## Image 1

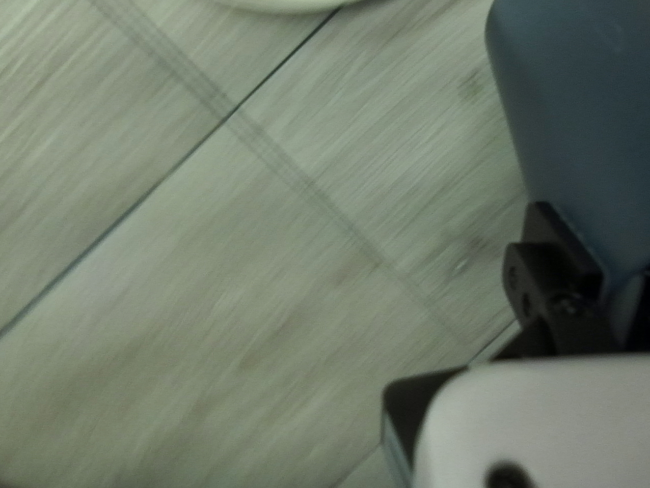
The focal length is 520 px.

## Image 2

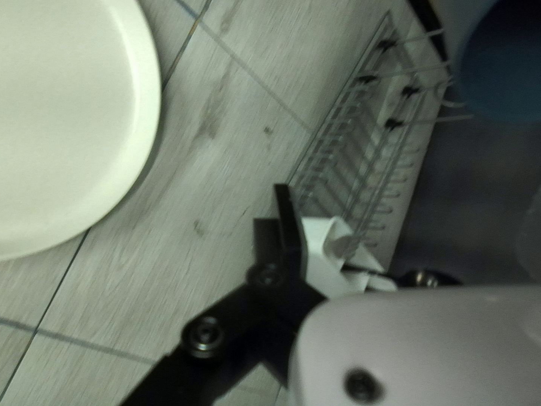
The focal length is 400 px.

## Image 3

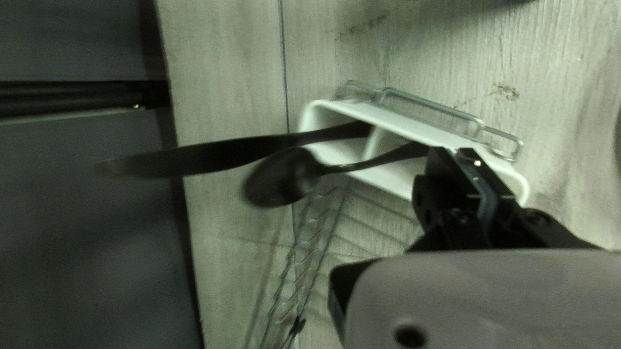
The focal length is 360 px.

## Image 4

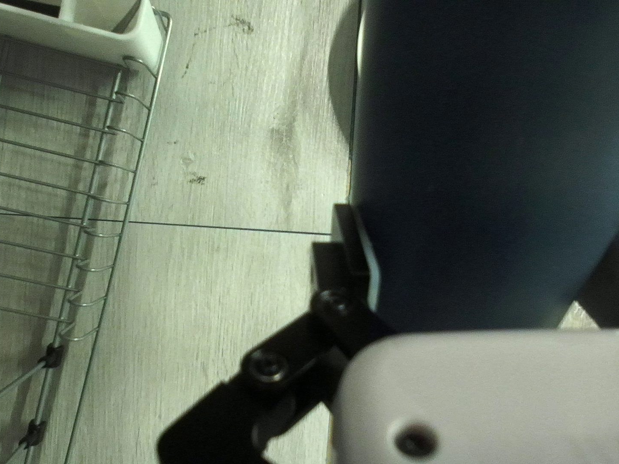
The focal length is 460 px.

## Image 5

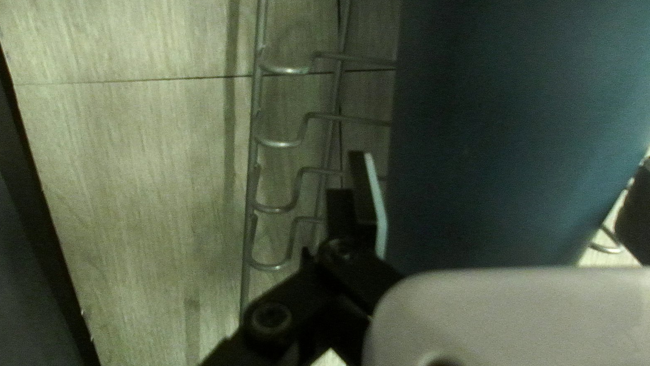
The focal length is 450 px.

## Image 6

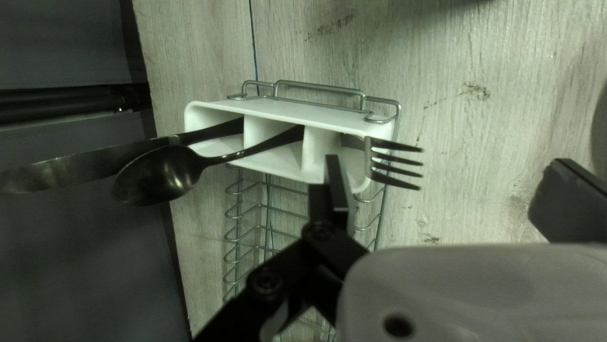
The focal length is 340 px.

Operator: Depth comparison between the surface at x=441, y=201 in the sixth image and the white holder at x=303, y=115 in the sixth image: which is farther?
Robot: surface at x=441, y=201 in the sixth image
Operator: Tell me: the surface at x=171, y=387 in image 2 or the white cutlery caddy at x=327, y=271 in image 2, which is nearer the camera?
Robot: surface at x=171, y=387 in image 2
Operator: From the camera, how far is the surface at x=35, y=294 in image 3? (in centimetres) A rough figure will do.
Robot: 36
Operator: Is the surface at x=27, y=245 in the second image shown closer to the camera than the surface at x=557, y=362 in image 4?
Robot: no
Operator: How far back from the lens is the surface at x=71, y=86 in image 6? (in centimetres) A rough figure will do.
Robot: 39
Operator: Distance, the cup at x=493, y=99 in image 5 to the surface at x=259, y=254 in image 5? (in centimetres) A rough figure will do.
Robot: 16
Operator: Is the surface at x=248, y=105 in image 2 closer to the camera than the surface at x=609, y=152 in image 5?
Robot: no
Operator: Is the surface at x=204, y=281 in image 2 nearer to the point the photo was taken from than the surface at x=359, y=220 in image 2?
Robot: yes
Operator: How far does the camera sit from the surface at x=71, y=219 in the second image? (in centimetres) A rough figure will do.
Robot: 31
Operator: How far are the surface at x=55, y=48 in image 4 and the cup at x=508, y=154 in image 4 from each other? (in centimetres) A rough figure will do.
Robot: 39
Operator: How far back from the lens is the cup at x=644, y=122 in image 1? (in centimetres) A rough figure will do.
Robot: 12
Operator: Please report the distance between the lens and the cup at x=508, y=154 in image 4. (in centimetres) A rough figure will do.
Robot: 10
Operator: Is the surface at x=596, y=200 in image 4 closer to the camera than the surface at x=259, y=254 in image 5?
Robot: yes
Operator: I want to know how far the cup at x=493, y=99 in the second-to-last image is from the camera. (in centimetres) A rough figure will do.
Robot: 12
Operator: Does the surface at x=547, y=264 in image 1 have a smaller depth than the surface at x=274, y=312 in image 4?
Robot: yes
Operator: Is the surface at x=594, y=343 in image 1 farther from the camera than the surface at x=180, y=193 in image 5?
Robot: no
